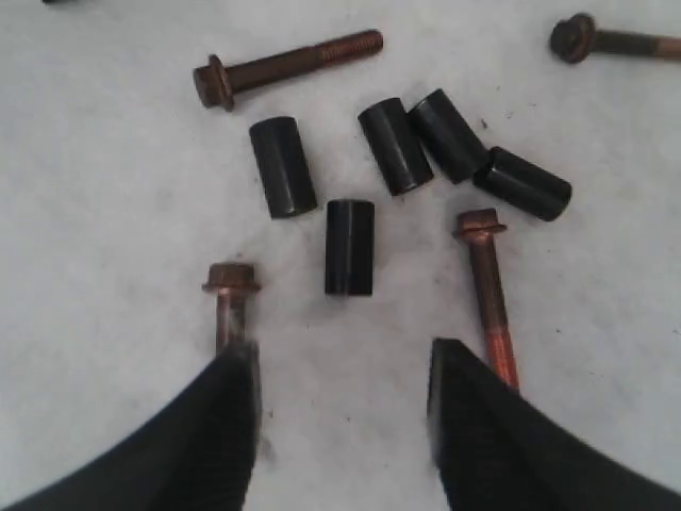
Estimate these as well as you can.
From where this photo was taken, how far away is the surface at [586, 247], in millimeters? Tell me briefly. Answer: Depth: 232 mm.
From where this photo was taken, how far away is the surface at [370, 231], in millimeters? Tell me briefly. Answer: Depth: 197 mm.
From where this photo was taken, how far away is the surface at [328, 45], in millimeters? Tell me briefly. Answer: Depth: 208 mm.
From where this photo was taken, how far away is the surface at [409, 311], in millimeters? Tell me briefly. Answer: Depth: 210 mm.
